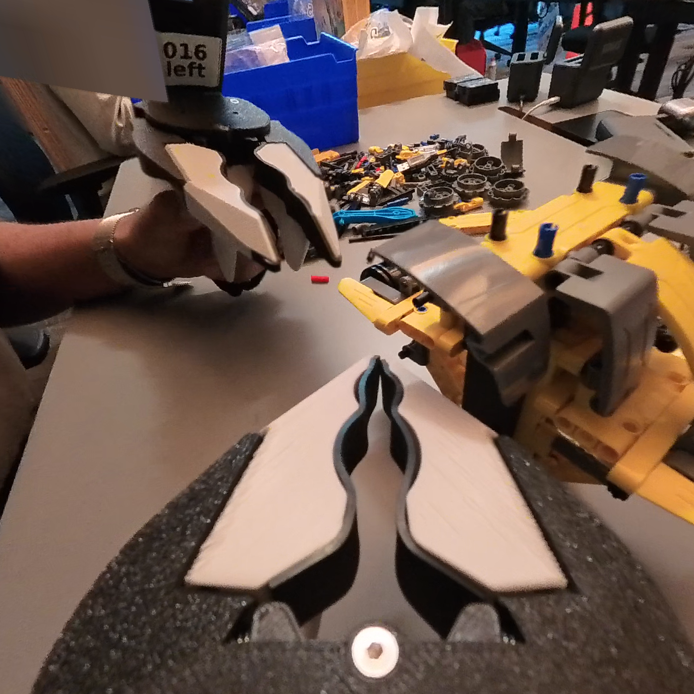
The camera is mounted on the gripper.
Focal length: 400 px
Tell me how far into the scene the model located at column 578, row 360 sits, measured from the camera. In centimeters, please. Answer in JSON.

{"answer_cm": 12.3}

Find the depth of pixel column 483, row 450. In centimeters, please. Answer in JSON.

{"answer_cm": 8.6}

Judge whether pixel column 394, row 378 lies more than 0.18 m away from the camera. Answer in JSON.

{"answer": false}

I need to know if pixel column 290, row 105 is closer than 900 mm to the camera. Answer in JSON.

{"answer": true}

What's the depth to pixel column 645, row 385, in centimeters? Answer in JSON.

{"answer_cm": 12.9}

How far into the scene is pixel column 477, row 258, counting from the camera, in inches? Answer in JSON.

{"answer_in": 4.2}

